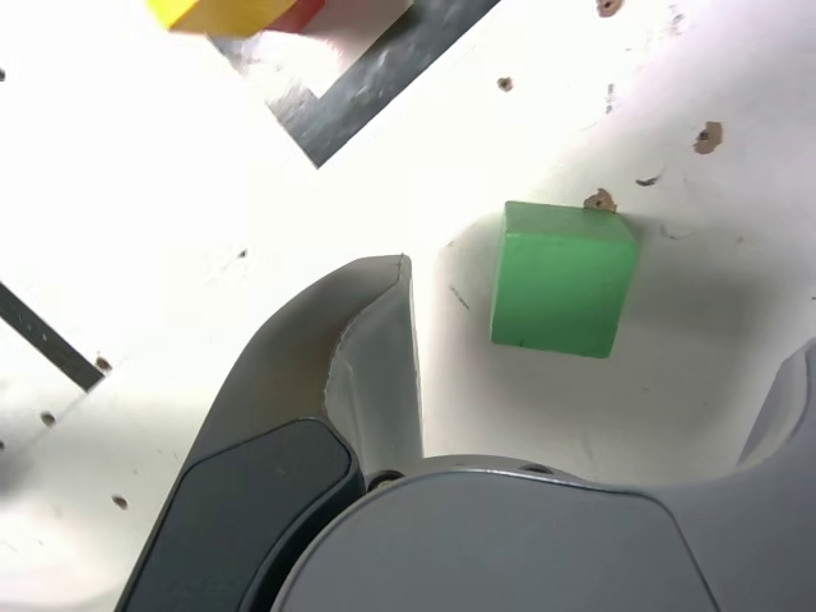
How much jaw opening does the green cube require?
Options: 0.01 m | 0.08 m | 0.04 m | 0.02 m
Answer: 0.04 m
